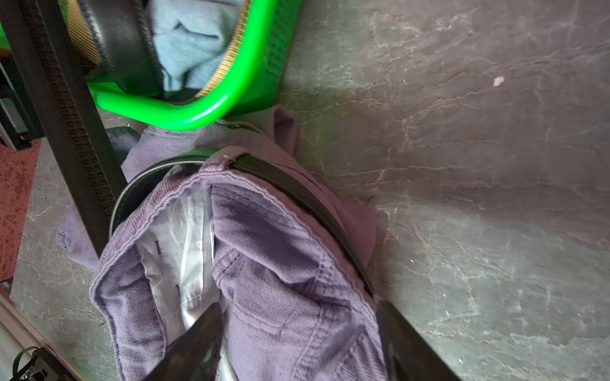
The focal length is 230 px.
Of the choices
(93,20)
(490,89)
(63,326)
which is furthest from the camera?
(63,326)

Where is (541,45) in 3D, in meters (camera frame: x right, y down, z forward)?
(0.172, -0.099, 0.172)

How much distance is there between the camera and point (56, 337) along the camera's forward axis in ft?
1.201

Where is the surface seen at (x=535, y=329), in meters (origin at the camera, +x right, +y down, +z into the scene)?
(0.159, 0.089, 0.165)

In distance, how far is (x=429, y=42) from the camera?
0.645 ft

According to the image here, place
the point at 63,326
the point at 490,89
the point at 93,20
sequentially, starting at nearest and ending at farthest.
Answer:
the point at 93,20 < the point at 490,89 < the point at 63,326

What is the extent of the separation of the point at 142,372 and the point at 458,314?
0.229 meters

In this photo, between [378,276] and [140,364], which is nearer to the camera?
[140,364]

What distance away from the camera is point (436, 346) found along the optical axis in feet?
0.603

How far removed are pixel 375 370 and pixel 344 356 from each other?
0.021 metres

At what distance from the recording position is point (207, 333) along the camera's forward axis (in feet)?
0.264

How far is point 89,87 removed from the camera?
197mm

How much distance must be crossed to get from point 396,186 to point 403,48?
0.373 ft

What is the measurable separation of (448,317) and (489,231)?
0.069 m

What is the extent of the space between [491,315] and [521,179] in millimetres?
95

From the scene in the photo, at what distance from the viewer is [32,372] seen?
1.186ft

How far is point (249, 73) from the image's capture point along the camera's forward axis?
0.485ft

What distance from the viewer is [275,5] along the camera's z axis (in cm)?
14.8

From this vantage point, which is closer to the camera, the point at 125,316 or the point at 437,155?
the point at 125,316

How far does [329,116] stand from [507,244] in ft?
0.556

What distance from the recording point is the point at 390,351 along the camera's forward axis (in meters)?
0.085

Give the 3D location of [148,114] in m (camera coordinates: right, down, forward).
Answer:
(-0.120, -0.055, 0.172)

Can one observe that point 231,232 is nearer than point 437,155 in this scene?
Yes
